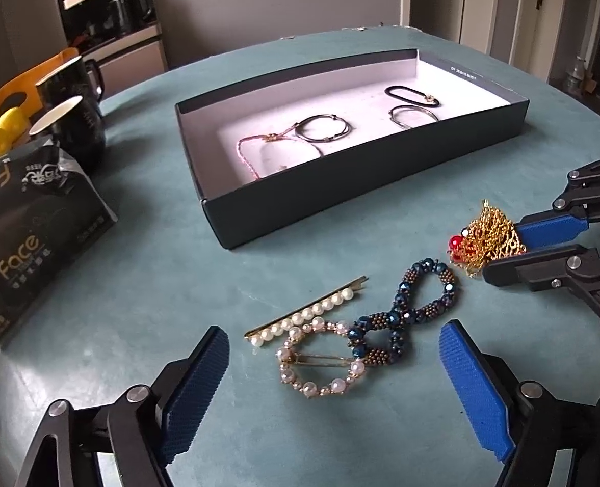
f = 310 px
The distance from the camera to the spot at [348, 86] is 31.8 centimetres.
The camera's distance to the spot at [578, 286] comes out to 9.3 centimetres.
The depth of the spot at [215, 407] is 12.5 centimetres.
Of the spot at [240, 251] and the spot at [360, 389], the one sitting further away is the spot at [240, 251].
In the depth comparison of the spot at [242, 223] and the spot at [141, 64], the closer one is the spot at [242, 223].
